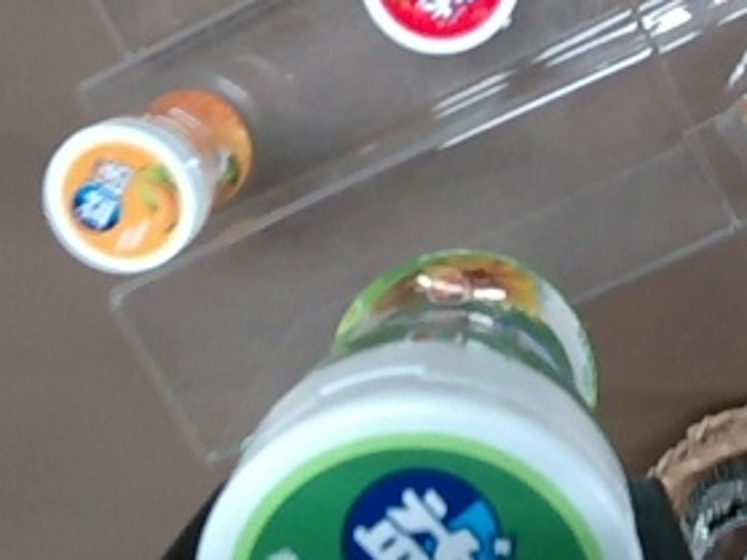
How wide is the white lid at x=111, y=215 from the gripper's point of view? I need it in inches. 2.3 inches
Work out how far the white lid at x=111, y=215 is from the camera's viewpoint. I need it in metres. 0.369 metres
